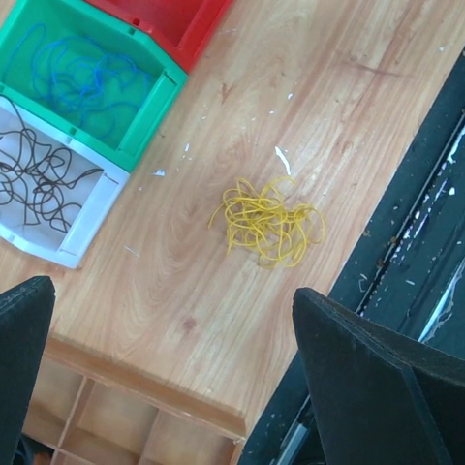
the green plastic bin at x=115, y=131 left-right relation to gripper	Left.
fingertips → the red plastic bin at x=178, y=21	41.9 cm.
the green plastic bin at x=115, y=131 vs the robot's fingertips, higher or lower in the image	Higher.
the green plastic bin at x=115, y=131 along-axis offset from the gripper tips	31.7 cm.
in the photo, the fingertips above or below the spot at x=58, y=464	Above.
